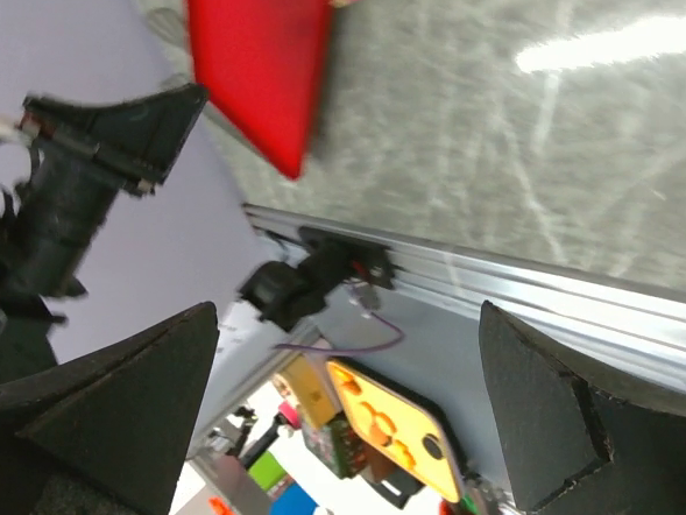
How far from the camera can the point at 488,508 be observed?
80.7cm

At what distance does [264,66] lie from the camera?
50.0cm

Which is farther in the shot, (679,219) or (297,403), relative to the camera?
(297,403)

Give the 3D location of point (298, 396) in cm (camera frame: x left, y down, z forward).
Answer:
(9.2, 29.2, 96.5)

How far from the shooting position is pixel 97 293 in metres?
0.744

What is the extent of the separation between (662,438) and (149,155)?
371 millimetres

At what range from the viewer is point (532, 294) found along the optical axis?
0.413 meters

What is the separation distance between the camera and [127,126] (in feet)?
1.136

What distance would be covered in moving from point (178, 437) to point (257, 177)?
647 mm

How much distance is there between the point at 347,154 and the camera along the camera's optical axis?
50.4 cm

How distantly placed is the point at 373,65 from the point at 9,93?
21.39 inches

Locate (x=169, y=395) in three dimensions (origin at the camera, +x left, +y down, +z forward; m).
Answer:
(0.043, 0.035, 0.116)

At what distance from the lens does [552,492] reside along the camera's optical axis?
8.8 cm

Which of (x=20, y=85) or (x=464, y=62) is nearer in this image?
(x=464, y=62)

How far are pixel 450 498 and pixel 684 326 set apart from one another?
0.644 meters

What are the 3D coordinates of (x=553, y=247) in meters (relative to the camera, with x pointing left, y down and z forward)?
(-0.170, -0.008, 0.362)

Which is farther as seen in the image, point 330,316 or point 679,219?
point 330,316

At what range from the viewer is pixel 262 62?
1.637ft

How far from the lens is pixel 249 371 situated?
883 mm

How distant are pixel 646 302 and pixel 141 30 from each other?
0.764 metres

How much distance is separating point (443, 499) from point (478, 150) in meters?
0.875

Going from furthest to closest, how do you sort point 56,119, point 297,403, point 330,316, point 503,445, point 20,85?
point 297,403 → point 330,316 → point 20,85 → point 56,119 → point 503,445

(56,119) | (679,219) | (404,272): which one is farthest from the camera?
(404,272)
